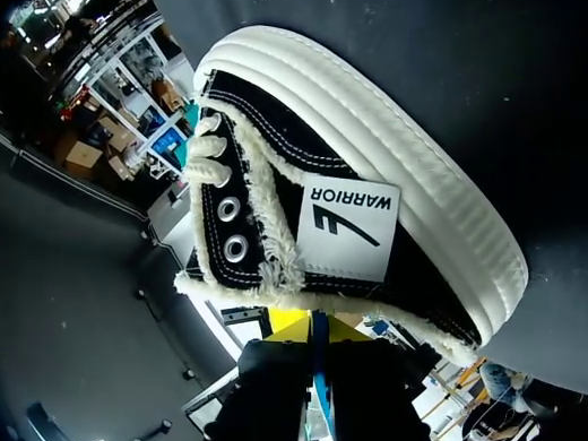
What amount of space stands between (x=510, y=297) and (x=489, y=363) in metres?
1.96

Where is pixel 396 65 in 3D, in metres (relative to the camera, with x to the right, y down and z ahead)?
(0.036, -0.057, 0.067)

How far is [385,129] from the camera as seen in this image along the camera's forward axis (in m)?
0.08

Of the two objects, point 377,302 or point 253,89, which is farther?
point 253,89

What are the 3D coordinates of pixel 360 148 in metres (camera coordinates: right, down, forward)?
(0.023, -0.025, 0.078)

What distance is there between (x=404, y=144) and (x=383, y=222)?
0.03 metres

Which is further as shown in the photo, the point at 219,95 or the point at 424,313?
the point at 219,95

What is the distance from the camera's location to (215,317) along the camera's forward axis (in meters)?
3.25

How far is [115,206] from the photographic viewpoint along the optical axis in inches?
118.34

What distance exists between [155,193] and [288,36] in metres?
4.35

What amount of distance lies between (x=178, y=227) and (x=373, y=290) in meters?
4.17

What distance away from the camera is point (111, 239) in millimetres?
2898

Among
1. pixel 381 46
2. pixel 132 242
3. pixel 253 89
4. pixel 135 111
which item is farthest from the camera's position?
pixel 132 242

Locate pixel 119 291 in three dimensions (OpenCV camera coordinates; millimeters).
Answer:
(-2575, 992, 2670)

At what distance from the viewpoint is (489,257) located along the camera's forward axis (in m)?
0.06

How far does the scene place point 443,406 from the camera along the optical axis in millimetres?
1747

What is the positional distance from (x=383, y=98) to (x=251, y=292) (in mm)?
89

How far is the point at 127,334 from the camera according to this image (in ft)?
7.56

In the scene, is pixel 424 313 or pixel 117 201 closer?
pixel 424 313

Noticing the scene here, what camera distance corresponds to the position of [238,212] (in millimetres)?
95

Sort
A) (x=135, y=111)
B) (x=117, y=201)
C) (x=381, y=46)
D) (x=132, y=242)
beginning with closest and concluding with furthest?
(x=381, y=46)
(x=135, y=111)
(x=117, y=201)
(x=132, y=242)

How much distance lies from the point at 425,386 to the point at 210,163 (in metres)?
3.52

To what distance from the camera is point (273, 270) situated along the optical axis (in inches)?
3.20
